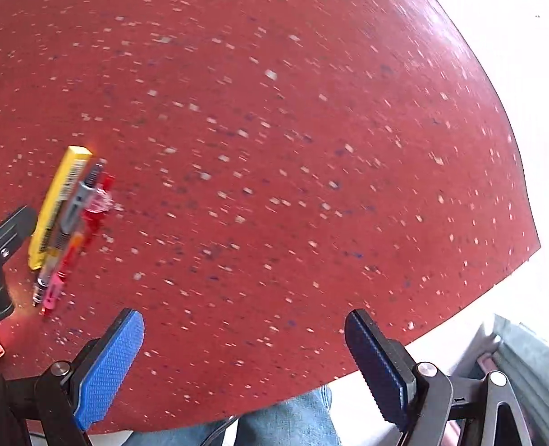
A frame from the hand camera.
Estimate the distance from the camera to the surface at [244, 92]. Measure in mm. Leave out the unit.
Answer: 141
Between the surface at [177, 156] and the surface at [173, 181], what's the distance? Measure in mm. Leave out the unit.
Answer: 15
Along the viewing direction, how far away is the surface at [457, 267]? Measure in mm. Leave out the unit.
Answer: 163
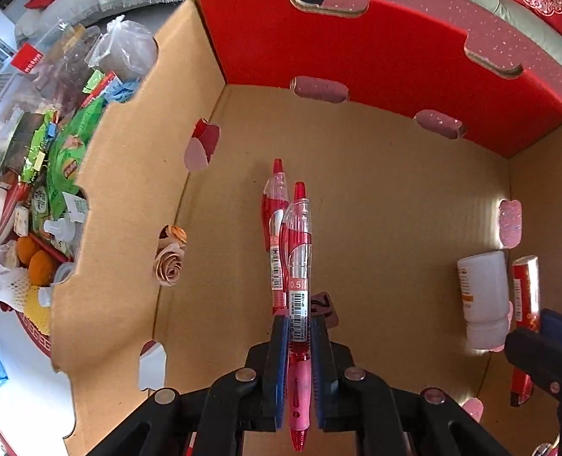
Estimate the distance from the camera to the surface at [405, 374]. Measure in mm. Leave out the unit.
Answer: 161
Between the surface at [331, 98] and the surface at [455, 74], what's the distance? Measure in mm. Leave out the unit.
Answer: 107
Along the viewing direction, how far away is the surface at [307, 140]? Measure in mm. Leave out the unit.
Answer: 201
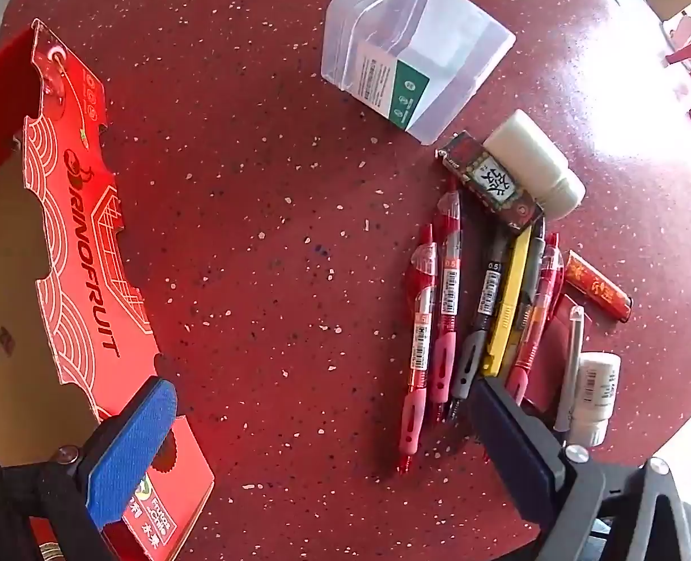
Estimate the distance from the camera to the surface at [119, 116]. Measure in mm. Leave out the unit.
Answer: 141
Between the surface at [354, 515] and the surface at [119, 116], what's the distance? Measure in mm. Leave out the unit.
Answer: 237
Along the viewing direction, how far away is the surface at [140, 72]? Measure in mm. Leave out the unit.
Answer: 143
